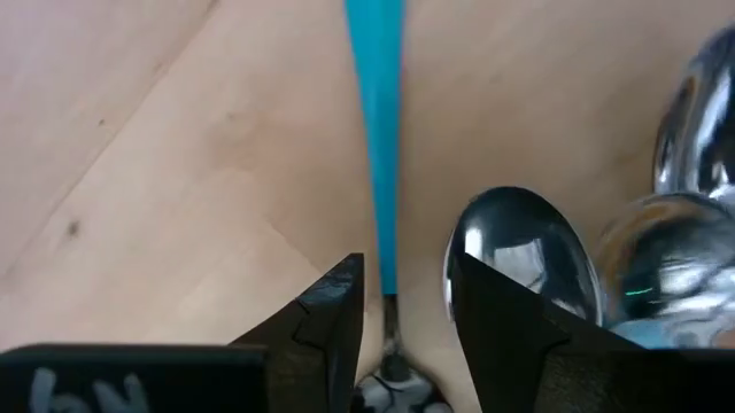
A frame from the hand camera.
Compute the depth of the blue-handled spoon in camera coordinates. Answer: It's 11.6 cm away.
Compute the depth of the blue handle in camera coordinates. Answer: It's 9.4 cm away.
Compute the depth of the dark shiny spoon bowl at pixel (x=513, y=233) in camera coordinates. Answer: It's 9.2 cm away.
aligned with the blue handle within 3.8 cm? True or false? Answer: false
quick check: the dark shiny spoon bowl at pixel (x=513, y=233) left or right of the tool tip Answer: Right.
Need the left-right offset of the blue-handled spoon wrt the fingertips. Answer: I'd say 0.2 cm to the left.
